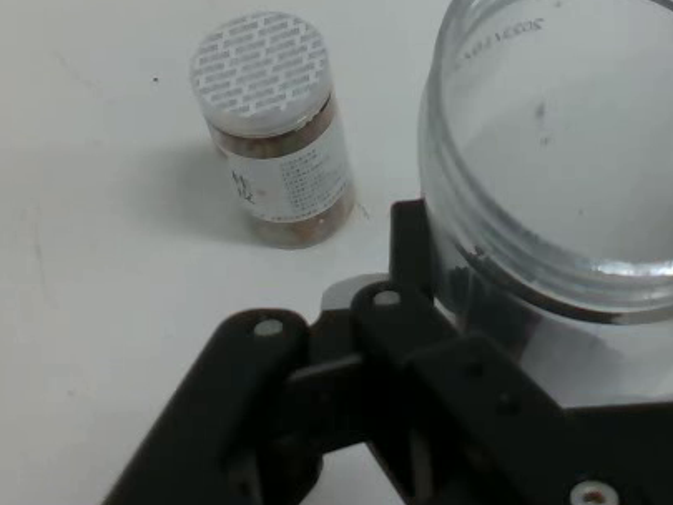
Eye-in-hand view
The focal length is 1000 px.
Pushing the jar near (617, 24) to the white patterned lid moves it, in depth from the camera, farther
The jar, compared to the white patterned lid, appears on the right side in the image.
